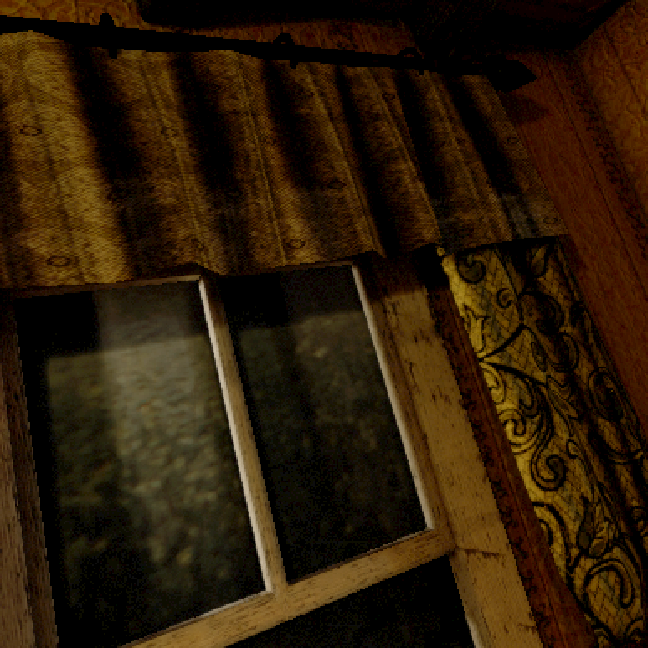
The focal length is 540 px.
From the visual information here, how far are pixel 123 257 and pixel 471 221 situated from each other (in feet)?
2.56

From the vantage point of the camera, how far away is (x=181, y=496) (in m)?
1.06

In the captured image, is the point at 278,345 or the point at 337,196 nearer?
the point at 337,196

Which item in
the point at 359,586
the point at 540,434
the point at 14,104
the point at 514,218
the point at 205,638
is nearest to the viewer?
the point at 14,104

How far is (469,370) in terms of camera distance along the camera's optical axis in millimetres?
1385

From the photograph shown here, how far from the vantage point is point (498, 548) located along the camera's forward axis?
1.23m

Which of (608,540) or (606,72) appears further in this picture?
(606,72)

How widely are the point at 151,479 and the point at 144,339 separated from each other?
29 cm

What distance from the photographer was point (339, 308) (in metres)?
1.35

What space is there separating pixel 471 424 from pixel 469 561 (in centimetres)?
31

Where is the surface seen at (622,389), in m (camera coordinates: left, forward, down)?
(-0.75, 1.39, 0.16)

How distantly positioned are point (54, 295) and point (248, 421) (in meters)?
0.47

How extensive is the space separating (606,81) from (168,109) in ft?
5.61

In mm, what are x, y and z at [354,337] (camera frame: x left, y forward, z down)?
(-72, 1341, 33)

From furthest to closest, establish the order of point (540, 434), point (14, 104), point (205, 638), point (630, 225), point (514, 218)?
point (630, 225)
point (514, 218)
point (540, 434)
point (205, 638)
point (14, 104)

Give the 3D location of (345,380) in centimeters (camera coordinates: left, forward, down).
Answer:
(-5, 129, 14)

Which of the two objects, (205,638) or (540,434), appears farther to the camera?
(540,434)

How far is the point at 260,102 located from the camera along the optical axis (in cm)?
110

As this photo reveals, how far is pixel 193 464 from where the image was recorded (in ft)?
3.57

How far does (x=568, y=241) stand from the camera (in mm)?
1708

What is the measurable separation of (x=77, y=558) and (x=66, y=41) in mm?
966

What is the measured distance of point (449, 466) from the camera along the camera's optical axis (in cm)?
126

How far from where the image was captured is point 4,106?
0.87m
